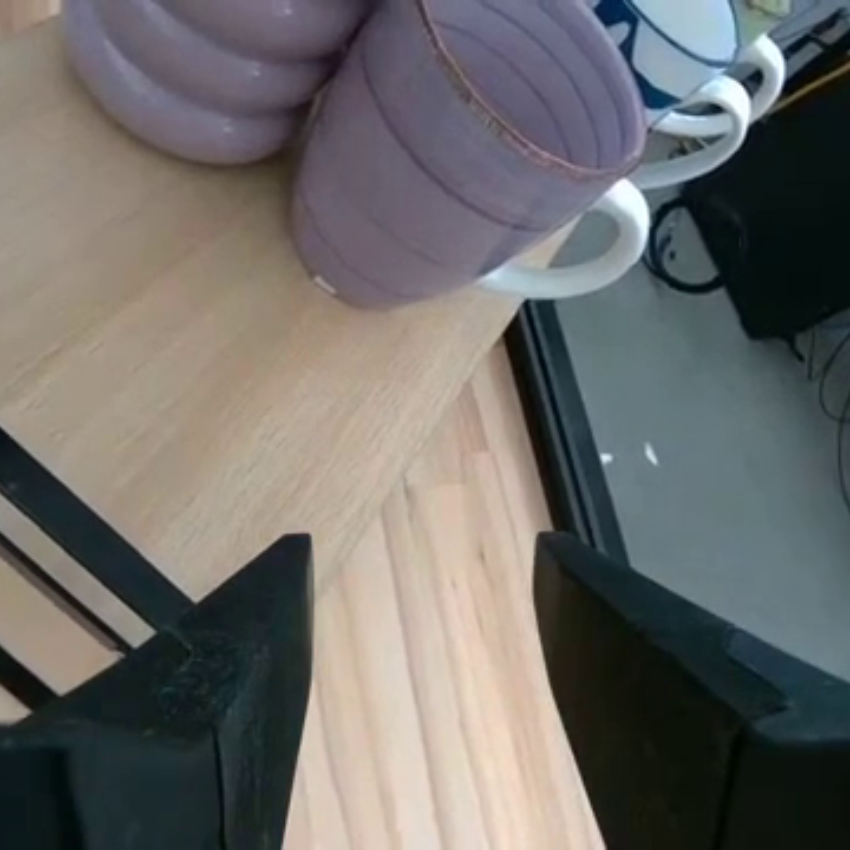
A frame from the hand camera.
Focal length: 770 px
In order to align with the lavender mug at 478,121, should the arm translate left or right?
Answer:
right
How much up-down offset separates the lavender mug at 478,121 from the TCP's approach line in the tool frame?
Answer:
61 mm up
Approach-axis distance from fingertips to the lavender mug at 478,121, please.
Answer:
114 mm
